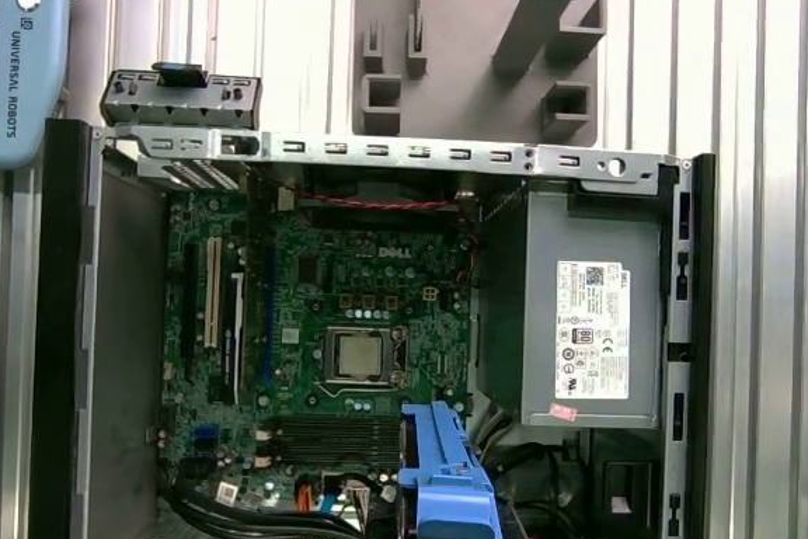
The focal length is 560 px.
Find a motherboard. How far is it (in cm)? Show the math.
Pixel: (309, 324)
Edges: (164, 342), (469, 358)
Span in pixels = sqrt((469 - 164)^2 + (358 - 342)^2) = 305 px
Real span: about 24.3 cm
Distance from the camera = focal length * real span / span in pixels = 560 * 24.3 / 305 = 44.6 cm
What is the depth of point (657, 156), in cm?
30.3
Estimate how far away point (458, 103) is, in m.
0.46
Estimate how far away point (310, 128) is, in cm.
46.4
